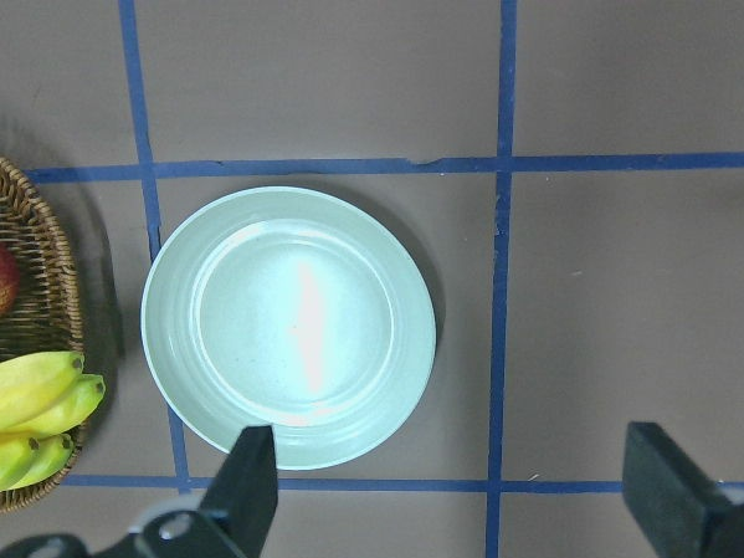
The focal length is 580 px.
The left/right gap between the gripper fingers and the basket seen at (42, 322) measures 28 centimeters left.
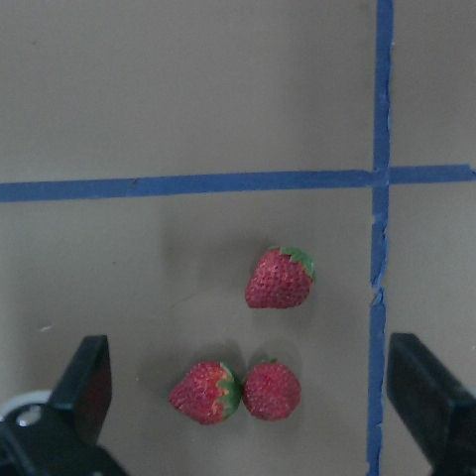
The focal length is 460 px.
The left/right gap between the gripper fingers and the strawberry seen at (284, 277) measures 2 centimeters right.
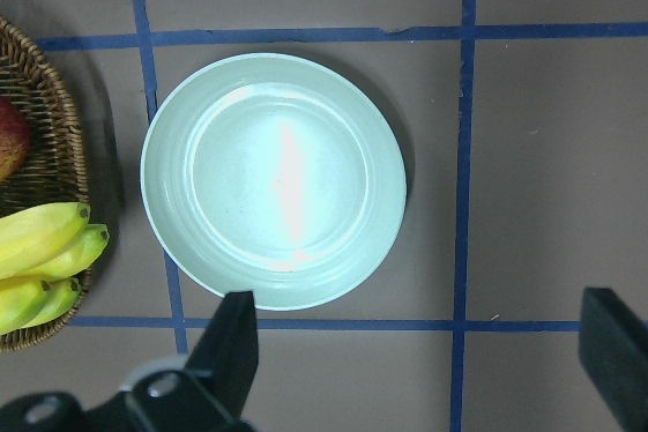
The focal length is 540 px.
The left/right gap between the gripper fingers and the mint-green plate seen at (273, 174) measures 10 centimeters left.
